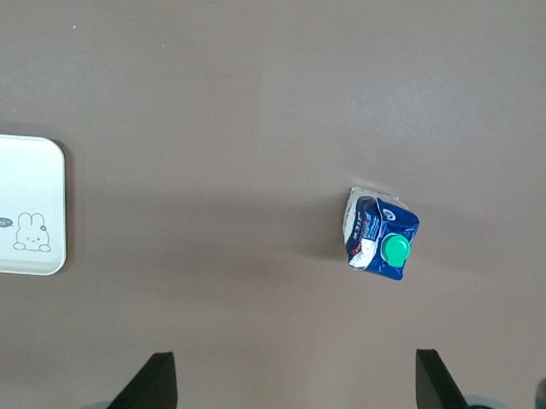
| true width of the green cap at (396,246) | 3cm |
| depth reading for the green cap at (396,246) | 45cm |
